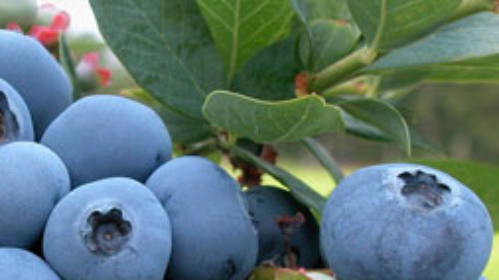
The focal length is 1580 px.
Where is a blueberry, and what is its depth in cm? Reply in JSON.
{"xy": [405, 237], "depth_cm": 16.6}
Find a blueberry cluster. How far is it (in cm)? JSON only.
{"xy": [32, 217], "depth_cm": 17.2}
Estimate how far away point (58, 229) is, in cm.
16.9
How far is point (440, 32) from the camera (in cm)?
18.7
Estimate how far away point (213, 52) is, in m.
0.196
